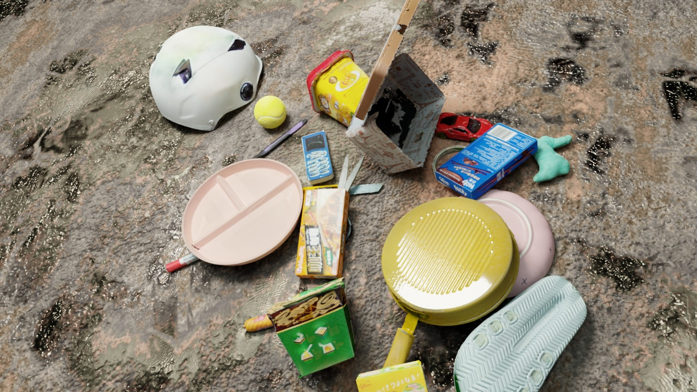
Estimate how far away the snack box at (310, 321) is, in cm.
72.0
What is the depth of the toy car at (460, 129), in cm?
91.4
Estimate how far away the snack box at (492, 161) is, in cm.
83.8
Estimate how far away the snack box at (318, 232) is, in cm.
84.1
